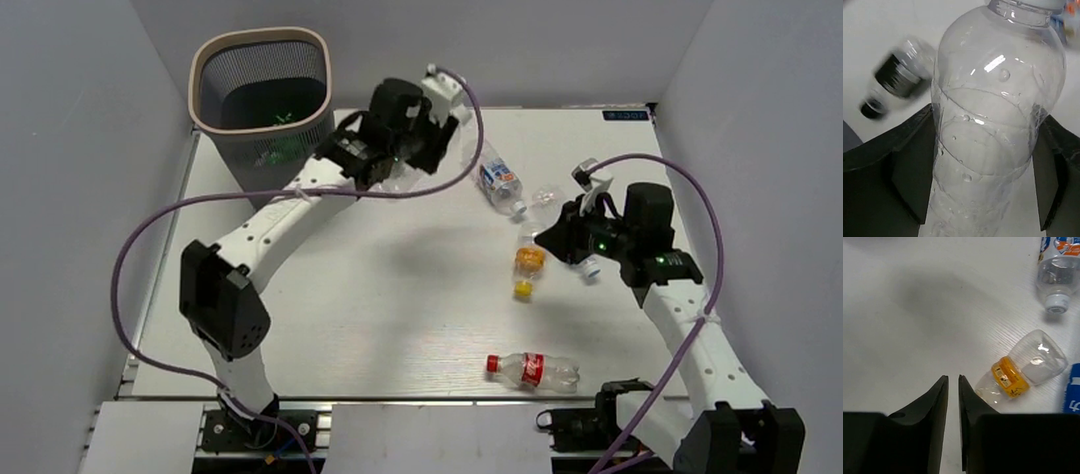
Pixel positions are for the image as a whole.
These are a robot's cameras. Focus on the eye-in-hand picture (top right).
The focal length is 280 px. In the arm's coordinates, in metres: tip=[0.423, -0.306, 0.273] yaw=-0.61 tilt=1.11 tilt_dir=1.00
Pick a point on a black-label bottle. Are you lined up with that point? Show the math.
Black-label bottle: pixel (893, 81)
Going straight down, the gripper lands at: (985, 110)
Gap right in the picture ~ -0.148 m
Gap up in the picture ~ 0.061 m
Picture right, in the arm's axes = (cos(yaw), sin(yaw)) = (cos(-0.61), sin(-0.61)) = (0.820, -0.573)
Picture up, in the arm's axes = (-sin(yaw), cos(yaw)) = (0.573, 0.820)
Move = gap right * picture right + gap up * picture up = -0.148 * (0.820, -0.573) + 0.061 * (0.573, 0.820) = (-0.086, 0.135) m
Target = tip + move = (0.423, -0.306) + (-0.086, 0.135) = (0.337, -0.171) m
Distance to move = sqrt((-0.086)**2 + 0.135**2) = 0.160 m
Lined up (within 0.02 m)? 0.160 >= 0.02, so no
